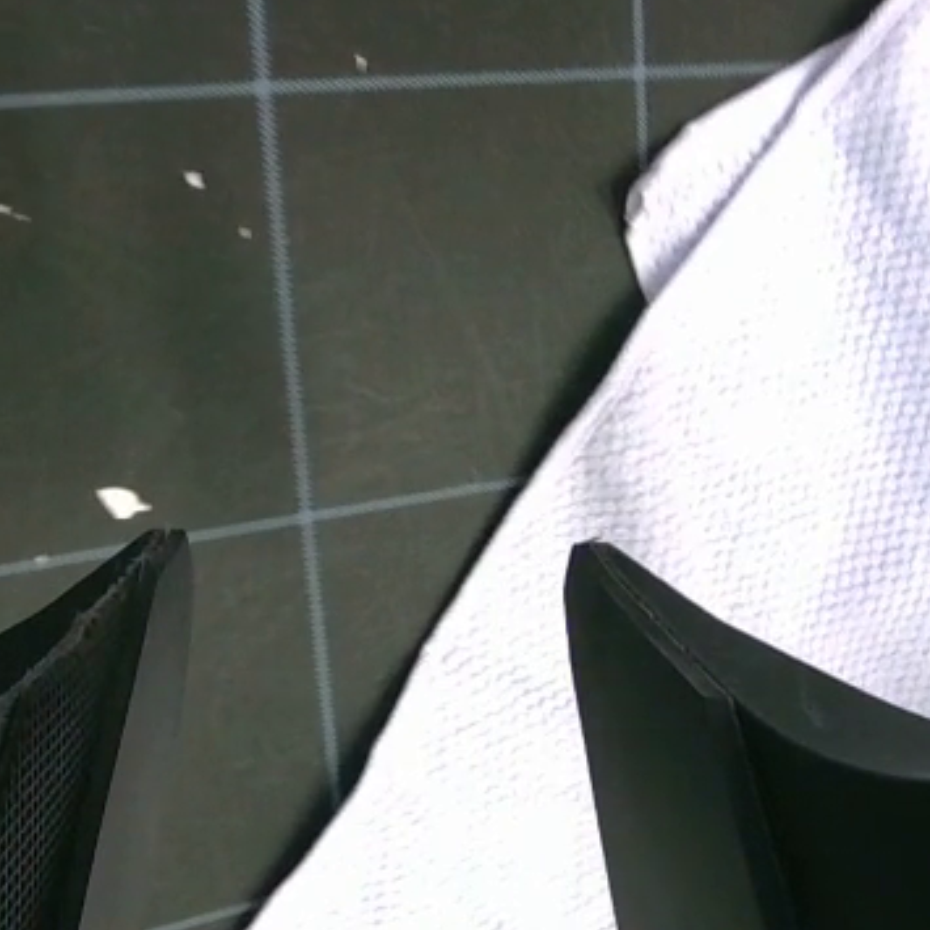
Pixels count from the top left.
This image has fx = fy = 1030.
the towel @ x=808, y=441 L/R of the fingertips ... right
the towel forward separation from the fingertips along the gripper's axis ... 11.7 cm
